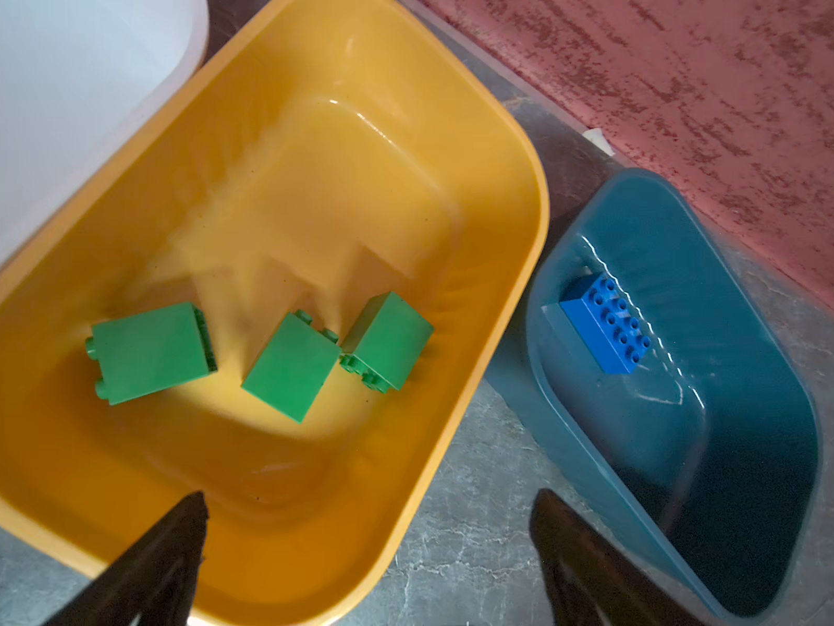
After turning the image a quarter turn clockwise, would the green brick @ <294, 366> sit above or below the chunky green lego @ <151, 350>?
below

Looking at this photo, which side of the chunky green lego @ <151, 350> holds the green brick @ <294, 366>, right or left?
right

